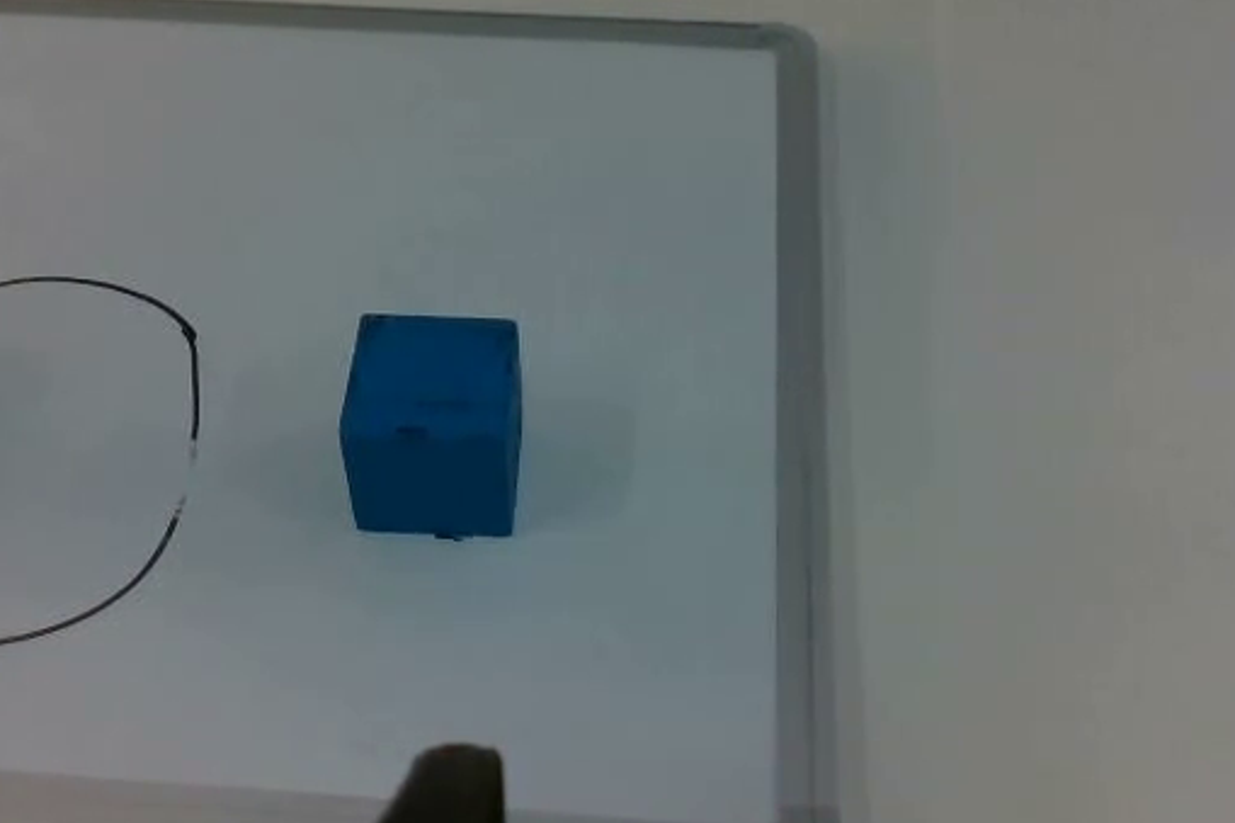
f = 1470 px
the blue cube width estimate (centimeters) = 5.3
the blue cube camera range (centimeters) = 42.6
